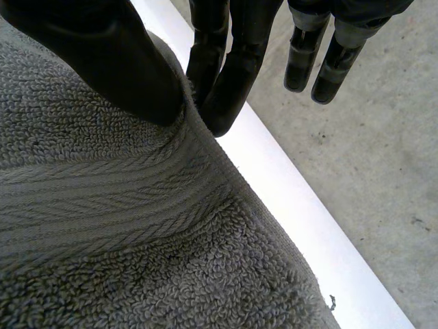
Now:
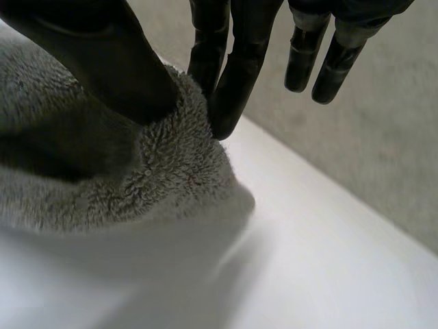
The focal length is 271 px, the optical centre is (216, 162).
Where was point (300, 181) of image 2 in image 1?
[298, 220]
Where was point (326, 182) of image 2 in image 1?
[332, 229]
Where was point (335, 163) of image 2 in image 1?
[350, 208]
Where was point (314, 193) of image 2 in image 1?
[311, 242]
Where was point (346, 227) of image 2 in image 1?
[342, 307]
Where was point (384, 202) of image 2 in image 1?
[400, 279]
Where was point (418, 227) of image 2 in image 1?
out of view
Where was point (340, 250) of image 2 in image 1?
out of view
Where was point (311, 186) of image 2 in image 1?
[311, 230]
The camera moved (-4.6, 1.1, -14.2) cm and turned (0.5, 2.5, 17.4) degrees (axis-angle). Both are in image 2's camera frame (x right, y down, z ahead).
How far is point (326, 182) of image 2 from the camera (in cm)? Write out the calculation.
Same point in image 1: (332, 229)
Lens distortion: small
With the camera's turn undone = (332, 229) rotated by (-0.5, -2.5, -17.4) degrees = (333, 195)
Disparity in y = 195 - 182 = 13 px
Pixels from centre = 195 - 162 = 33 px
Depth = (focal length * move down - pixels from centre * move ahead) / disparity = (271 * 1.1 - 33 * (-14.2)) / 13 = (298.1 - (-468.6)) / 13 = 766.7 / 13 = 59.0 cm
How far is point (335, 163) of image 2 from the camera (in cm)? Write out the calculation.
Same point in image 1: (350, 208)
Lens distortion: small
With the camera's turn undone = (350, 208) rotated by (-0.5, -2.5, -17.4) degrees = (344, 170)
Disparity in x = 344 - 335 = 9 px, too small to triangulate
Depth ≈ 63.4 cm
